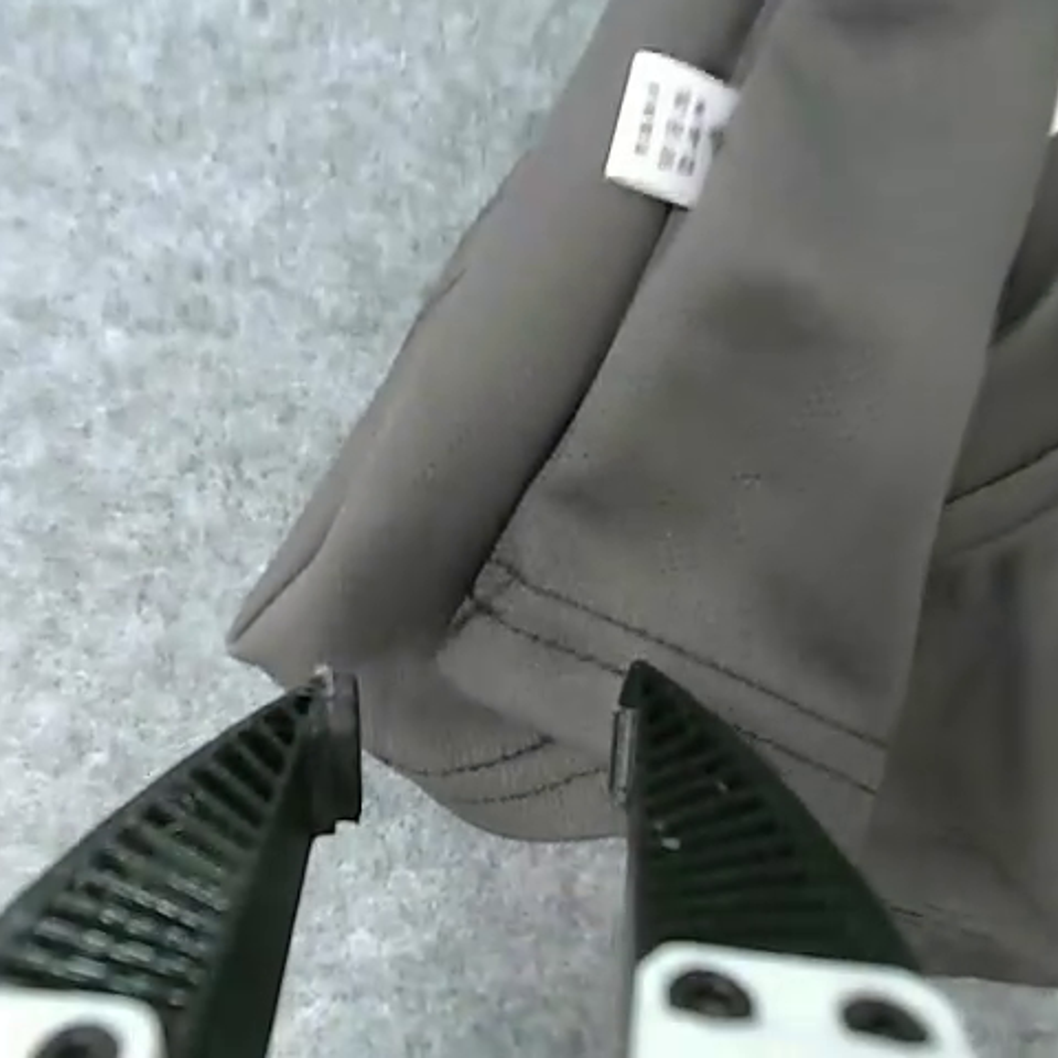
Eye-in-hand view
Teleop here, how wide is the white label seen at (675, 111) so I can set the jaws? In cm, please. 1.2 centimeters.
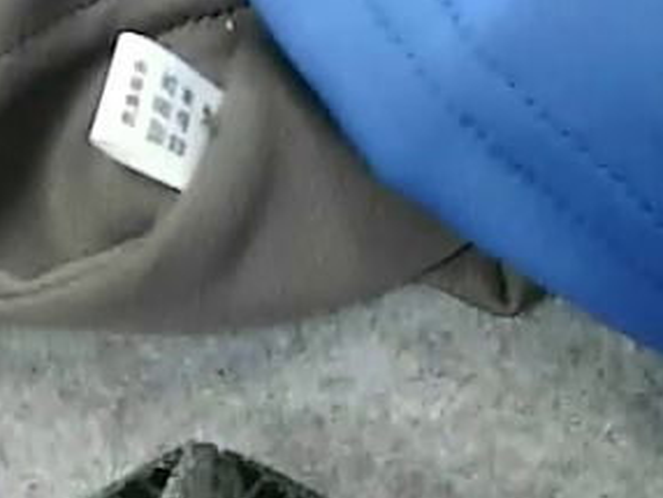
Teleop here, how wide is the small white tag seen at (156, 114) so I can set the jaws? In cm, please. 1.4 centimeters.
